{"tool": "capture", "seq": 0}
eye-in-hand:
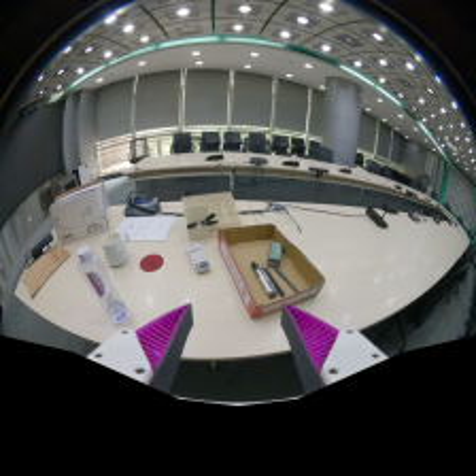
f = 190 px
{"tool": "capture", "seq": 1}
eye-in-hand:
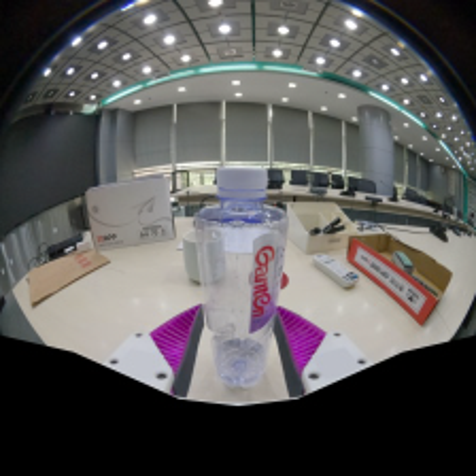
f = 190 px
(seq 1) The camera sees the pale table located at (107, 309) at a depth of 279 mm.
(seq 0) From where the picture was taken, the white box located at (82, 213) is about 611 mm away.
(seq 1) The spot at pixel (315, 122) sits 4759 mm from the camera.
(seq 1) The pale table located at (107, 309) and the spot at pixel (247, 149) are 5374 mm apart.
